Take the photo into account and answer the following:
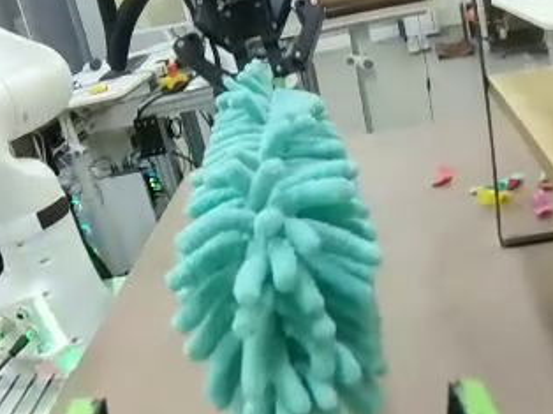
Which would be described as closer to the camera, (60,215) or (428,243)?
(428,243)

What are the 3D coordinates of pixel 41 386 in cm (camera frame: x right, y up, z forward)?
(-29.8, -22.8, 74.8)

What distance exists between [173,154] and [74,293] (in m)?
1.692

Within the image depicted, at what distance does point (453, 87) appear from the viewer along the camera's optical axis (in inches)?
163.38

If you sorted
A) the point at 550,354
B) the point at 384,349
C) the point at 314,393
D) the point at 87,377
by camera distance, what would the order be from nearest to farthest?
the point at 314,393, the point at 550,354, the point at 384,349, the point at 87,377

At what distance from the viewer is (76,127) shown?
2611 millimetres

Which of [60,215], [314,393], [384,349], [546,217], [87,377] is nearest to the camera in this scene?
[314,393]

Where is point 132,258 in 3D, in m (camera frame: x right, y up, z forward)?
(-0.602, -0.214, 2.615)

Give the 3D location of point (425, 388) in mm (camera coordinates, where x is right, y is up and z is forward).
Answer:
(105, -126, 423)

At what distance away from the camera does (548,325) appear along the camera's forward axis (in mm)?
449

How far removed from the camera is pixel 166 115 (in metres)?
2.286

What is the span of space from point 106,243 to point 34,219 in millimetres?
1888

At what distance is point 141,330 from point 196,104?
1.686 meters

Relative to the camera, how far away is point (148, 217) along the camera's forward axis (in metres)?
2.571

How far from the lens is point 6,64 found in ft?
2.351

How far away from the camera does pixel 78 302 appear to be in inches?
32.10

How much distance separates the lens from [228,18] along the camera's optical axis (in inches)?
19.56

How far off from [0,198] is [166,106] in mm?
1540

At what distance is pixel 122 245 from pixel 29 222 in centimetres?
188.3

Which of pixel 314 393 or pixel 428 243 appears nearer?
pixel 314 393

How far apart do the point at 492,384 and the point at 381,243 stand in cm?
23.8

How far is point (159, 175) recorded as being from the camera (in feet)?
8.247

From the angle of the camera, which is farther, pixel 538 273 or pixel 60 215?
pixel 60 215
